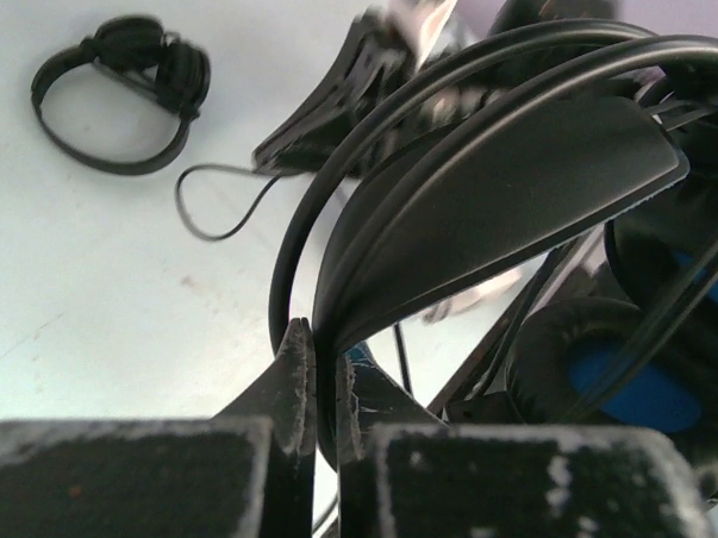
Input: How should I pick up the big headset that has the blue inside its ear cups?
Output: Lift it gently by its headband and keep its cable from snagging on the things around it.
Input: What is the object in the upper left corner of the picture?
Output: It is a black pair of headphones with a thin headband.
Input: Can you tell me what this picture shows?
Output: A dark gripper is at a black headset with blue inside its ear cups, above a pale surface where a smaller black headset and other dark items with a cable also lie.
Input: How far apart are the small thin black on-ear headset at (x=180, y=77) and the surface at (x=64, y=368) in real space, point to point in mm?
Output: Close to 299 mm.
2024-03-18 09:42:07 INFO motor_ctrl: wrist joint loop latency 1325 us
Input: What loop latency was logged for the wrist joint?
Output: The logged wrist joint loop latency was 1325 us.
